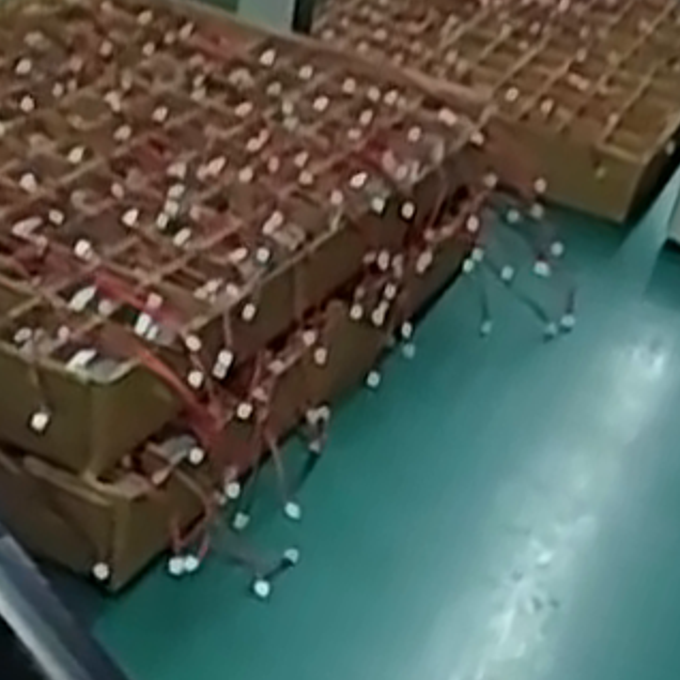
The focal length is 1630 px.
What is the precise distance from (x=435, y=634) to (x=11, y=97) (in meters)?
0.355

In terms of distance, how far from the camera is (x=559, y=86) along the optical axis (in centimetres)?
110.8

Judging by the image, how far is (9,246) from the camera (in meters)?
0.673

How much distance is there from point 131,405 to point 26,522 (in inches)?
2.59

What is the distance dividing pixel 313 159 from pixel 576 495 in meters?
0.207

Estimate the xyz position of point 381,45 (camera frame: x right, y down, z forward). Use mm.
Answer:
(29, -205, 1148)

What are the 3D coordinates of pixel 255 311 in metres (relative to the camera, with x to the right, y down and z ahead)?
(-0.035, -0.012, 0.669)

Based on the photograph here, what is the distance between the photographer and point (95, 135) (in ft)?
2.591

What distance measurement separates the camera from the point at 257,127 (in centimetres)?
83.6

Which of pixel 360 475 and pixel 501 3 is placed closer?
pixel 360 475

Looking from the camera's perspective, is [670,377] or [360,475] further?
[670,377]

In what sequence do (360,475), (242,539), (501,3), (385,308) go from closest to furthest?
1. (242,539)
2. (360,475)
3. (385,308)
4. (501,3)

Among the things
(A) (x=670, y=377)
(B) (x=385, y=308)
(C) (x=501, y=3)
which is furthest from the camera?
(C) (x=501, y=3)

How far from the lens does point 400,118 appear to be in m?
0.882

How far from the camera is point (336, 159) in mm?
810

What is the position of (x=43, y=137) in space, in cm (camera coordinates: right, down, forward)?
(-14.4, -9.8, 78.4)

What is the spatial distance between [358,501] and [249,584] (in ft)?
0.326

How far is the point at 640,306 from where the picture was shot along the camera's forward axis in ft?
3.184

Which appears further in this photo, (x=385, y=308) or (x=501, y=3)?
(x=501, y=3)

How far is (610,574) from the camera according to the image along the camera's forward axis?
72.1 cm

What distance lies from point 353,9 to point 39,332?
59.2 centimetres

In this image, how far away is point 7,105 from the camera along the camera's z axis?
2.630 feet

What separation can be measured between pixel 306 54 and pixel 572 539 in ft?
1.148
